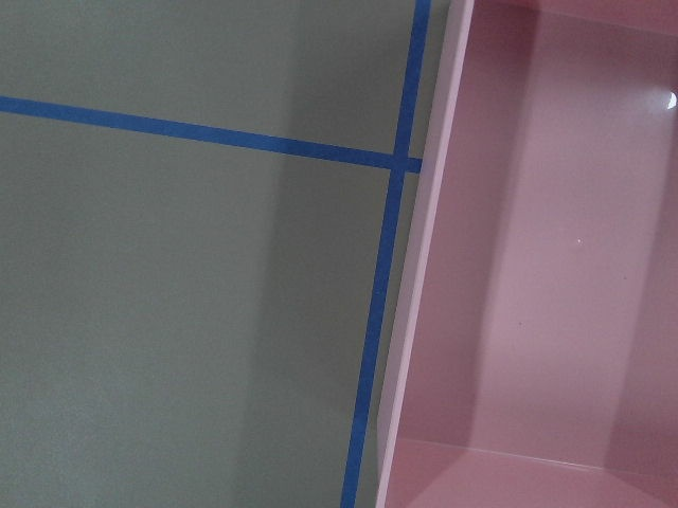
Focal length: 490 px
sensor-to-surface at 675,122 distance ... 329 millimetres
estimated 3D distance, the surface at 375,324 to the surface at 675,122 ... 243 millimetres
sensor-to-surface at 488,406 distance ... 342 millimetres
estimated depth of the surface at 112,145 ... 329 millimetres
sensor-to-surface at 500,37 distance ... 324 millimetres
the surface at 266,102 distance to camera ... 328 millimetres
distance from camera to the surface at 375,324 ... 339 millimetres
